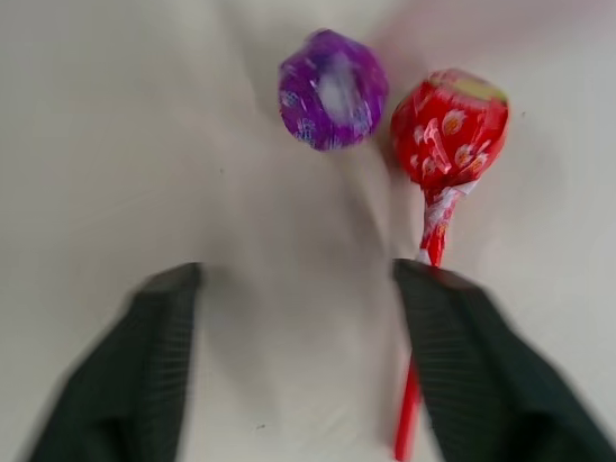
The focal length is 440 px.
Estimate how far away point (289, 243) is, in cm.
10.9
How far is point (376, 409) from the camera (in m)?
0.108
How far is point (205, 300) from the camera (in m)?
0.105
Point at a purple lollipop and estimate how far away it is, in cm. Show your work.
Location: (333, 82)
Endpoints: (291, 132), (373, 54)
Size in the image = sqrt((373 - 291)**2 + (132 - 54)**2) = 113 px
Actual size ~ 2.4 cm
Depth = focal length * actual size / size in the image = 440 * 2.4 / 113 = 9.3 cm
